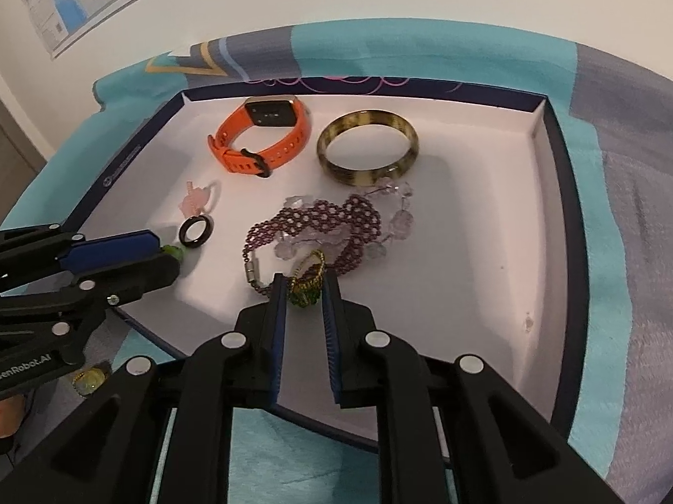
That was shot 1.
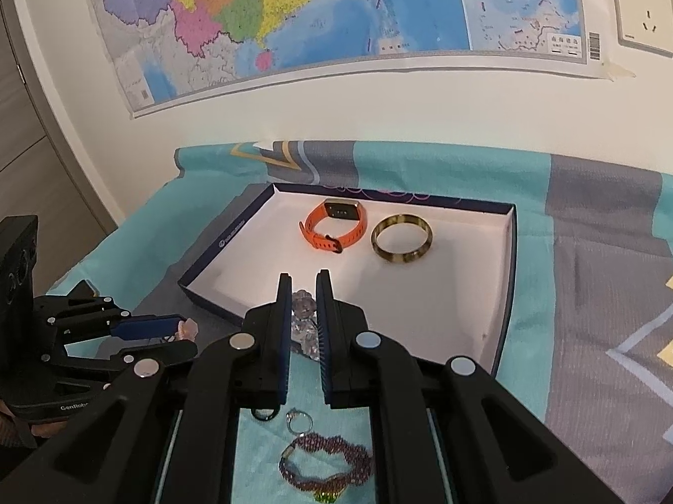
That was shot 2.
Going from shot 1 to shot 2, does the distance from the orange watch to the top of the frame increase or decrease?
increase

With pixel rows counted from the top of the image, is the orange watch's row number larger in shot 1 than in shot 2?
no

